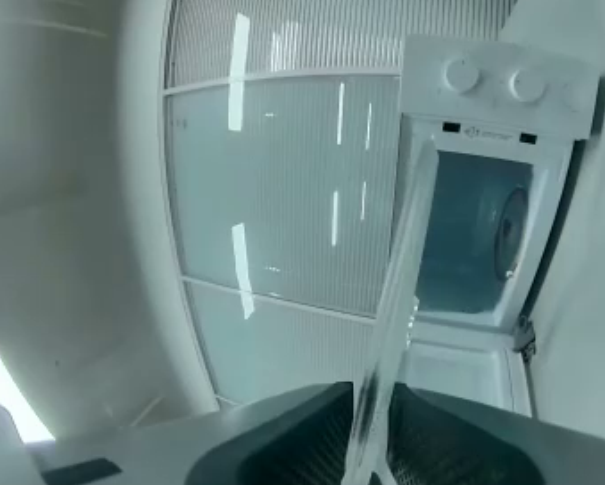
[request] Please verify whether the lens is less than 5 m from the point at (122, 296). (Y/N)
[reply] Y
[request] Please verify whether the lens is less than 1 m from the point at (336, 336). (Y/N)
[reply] N
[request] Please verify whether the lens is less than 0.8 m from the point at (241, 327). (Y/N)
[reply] N
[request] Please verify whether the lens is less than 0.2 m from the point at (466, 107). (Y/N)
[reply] N
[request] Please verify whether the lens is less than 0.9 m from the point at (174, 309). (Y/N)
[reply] N
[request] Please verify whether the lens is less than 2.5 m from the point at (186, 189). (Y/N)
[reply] Y
